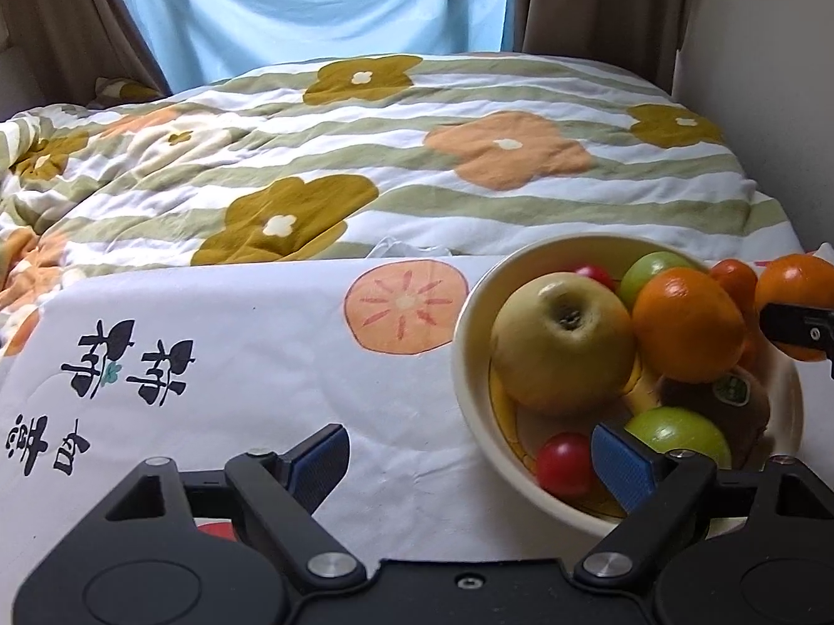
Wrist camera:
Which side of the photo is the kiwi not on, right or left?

left

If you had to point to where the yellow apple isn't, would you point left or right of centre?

left

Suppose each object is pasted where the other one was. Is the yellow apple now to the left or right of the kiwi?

right

